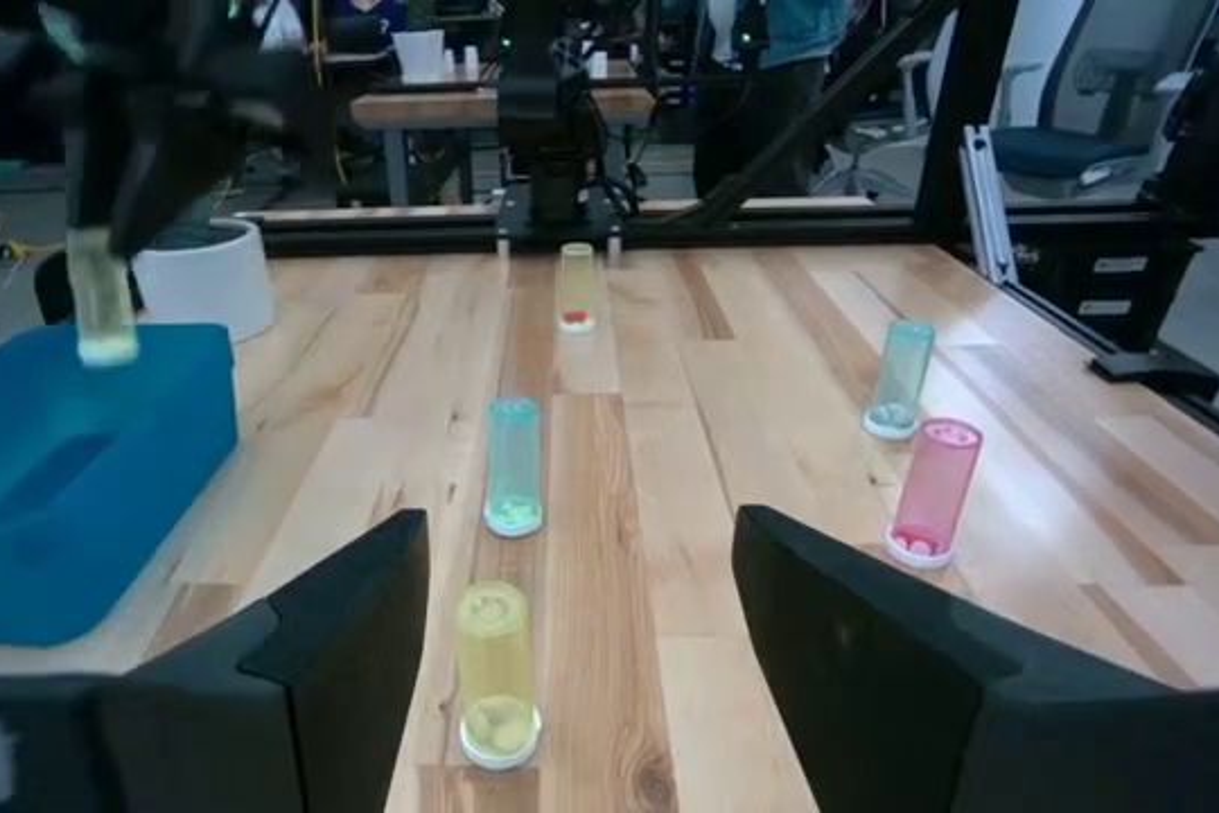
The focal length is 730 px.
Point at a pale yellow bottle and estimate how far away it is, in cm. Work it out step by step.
Pixel: (495, 628)
Edges: (461, 676), (534, 674)
Apparent size = √((534 − 461)² + (676 − 674)²) = 73 px
Actual size ≈ 2.3 cm
Depth = focal length × actual size ÷ apparent size = 730 × 2.3 ÷ 73 = 23.0 cm
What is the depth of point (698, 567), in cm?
32.7
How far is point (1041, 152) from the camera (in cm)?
325.0
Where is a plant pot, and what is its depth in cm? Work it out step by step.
Pixel: (204, 283)
Edges: (145, 301), (268, 270)
Apparent size = √((268 − 145)² + (301 − 270)²) = 127 px
Actual size ≈ 9.2 cm
Depth = focal length × actual size ÷ apparent size = 730 × 9.2 ÷ 127 = 52.9 cm
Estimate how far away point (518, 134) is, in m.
0.66
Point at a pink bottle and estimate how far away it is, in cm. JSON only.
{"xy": [951, 441], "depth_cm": 29.6}
